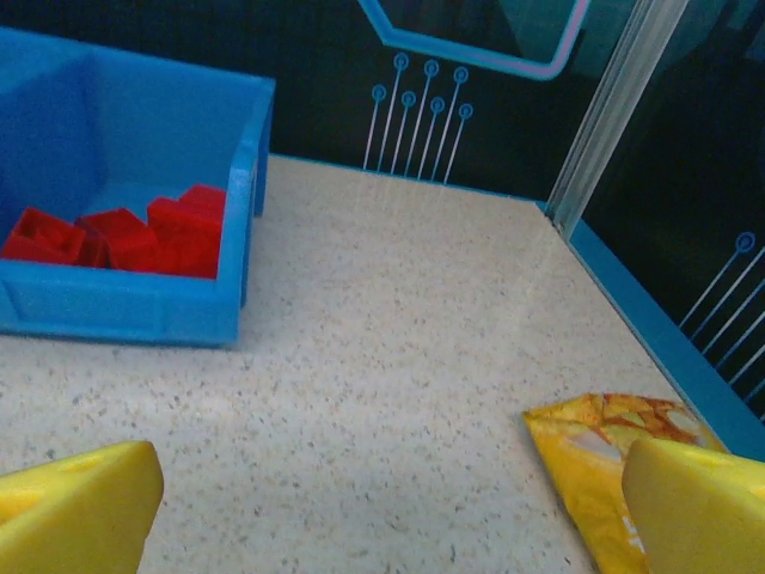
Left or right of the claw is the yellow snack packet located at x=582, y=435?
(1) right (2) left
(1) right
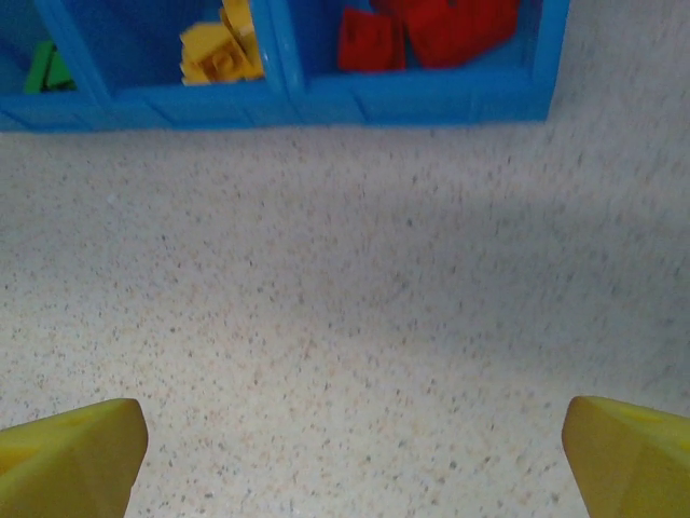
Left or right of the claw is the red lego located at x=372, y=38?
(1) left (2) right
(2) right
